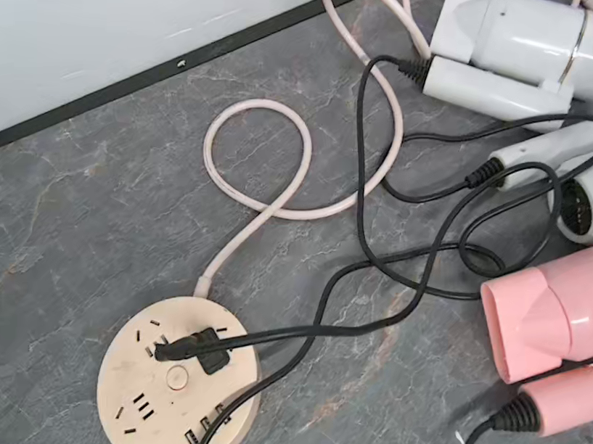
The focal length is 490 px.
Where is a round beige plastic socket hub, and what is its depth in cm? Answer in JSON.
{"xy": [163, 402], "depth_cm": 32.6}
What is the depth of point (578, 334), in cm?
31.8
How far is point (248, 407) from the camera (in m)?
0.325
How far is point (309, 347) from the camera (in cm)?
36.9
